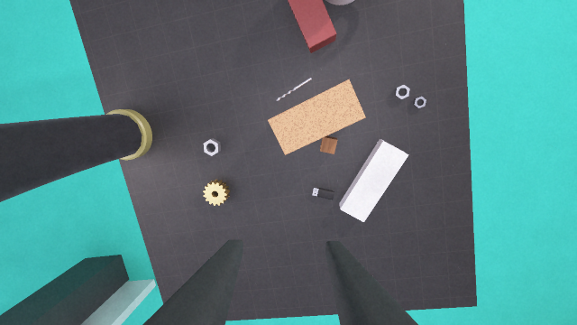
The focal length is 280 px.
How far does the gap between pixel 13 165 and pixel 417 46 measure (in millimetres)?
510

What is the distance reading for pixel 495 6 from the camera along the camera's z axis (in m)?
0.99

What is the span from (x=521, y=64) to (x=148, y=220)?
52.03 inches

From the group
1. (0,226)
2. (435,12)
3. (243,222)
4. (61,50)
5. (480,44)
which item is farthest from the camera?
(0,226)

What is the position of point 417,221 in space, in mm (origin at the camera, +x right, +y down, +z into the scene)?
(223, 102, 477)

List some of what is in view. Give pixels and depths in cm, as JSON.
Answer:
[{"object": "plug", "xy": [323, 193], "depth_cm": 47.6}, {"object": "box", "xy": [317, 117], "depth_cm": 37.5}, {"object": "cube", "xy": [328, 144], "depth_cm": 44.2}, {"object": "block", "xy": [372, 180], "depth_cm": 44.3}, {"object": "nut", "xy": [406, 91], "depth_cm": 42.7}]

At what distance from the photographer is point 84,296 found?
47.19 inches

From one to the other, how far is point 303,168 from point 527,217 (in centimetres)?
118.8

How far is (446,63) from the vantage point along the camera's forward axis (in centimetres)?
41.6

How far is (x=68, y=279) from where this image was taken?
1.27 m

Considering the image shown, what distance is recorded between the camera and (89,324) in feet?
3.85

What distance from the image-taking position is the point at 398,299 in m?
0.51

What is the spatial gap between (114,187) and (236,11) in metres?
1.25

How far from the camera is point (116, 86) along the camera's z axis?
0.49 m

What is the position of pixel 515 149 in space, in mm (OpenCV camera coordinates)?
(894, -52, 1089)

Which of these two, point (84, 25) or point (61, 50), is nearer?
point (84, 25)

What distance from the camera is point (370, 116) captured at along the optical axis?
0.45 meters

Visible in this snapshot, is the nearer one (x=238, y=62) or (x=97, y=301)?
(x=238, y=62)
